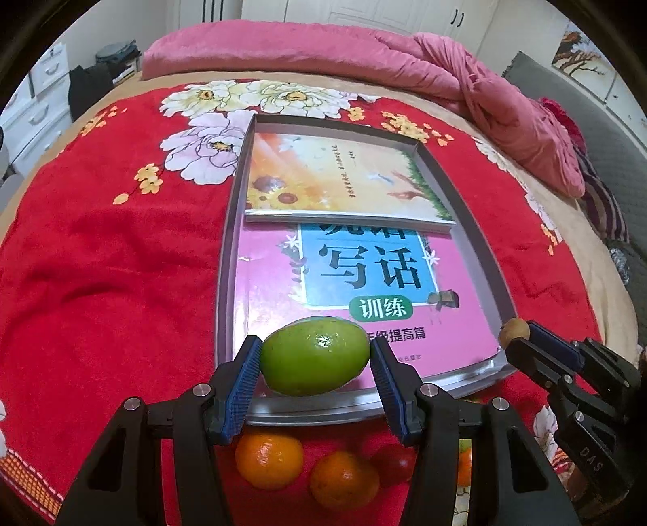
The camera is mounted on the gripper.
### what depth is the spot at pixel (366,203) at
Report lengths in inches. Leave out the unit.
8.5

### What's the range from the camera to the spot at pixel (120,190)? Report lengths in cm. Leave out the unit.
17.6

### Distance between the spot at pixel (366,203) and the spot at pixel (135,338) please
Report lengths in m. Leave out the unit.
0.216

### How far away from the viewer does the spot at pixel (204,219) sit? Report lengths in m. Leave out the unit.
0.183

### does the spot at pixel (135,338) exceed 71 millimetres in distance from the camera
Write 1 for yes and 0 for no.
1

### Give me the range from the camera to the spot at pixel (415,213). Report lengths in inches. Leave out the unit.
8.7

